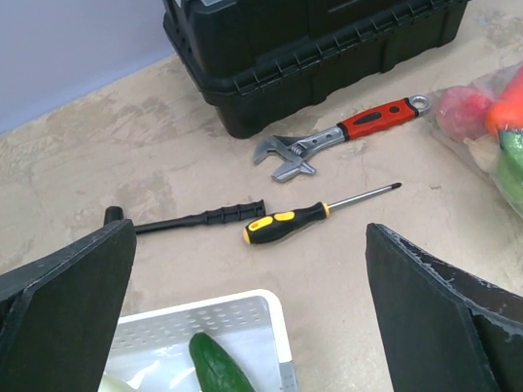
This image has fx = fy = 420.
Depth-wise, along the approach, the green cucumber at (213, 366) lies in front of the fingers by 4 cm.
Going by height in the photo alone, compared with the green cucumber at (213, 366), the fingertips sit higher.
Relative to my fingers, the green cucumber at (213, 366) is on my left.
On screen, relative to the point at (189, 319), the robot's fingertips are higher.
